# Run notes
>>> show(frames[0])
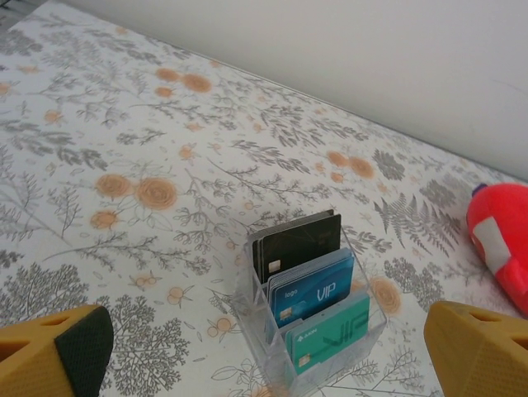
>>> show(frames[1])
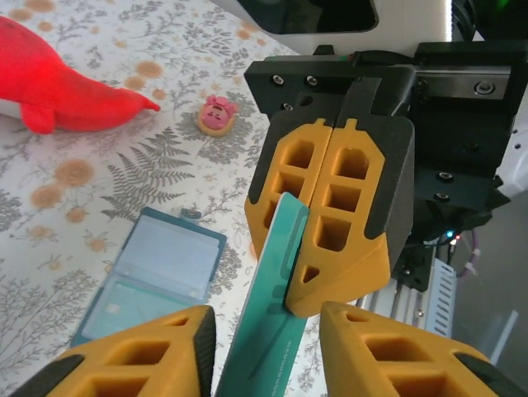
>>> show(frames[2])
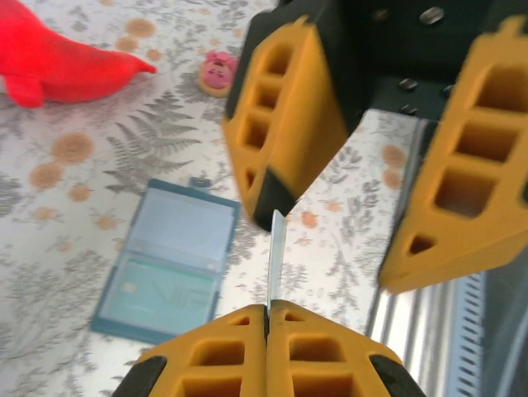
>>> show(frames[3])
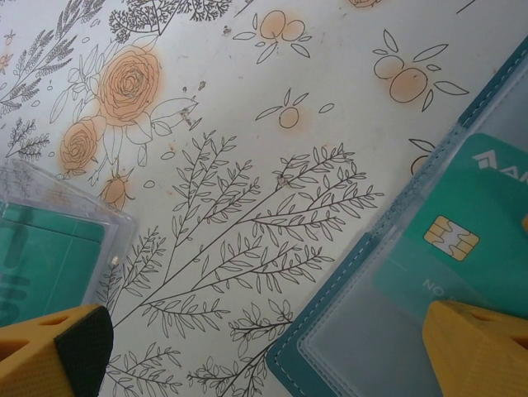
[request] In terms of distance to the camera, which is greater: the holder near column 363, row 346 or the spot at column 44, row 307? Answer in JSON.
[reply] {"estimate": "spot at column 44, row 307"}
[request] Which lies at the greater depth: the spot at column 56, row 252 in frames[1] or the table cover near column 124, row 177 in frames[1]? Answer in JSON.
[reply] {"estimate": "table cover near column 124, row 177 in frames[1]"}
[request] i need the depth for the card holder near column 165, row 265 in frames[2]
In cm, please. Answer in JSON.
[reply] {"estimate_cm": 31.5}
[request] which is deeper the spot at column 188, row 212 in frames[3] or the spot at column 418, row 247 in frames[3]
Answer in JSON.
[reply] {"estimate": "spot at column 188, row 212 in frames[3]"}
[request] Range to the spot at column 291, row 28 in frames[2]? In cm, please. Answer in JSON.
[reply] {"estimate_cm": 10.1}
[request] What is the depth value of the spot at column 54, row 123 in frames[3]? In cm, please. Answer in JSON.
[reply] {"estimate_cm": 17.9}
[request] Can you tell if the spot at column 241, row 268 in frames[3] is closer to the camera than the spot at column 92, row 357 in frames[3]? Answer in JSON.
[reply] {"estimate": false}
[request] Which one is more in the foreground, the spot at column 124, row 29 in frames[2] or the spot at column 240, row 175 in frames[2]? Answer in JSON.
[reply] {"estimate": "spot at column 240, row 175 in frames[2]"}
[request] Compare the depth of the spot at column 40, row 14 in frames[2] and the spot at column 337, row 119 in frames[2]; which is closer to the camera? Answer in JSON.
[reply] {"estimate": "spot at column 337, row 119 in frames[2]"}
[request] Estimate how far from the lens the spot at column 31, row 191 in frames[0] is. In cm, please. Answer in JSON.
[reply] {"estimate_cm": 28.1}
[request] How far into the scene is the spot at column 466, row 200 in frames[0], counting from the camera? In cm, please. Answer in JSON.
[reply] {"estimate_cm": 52.2}
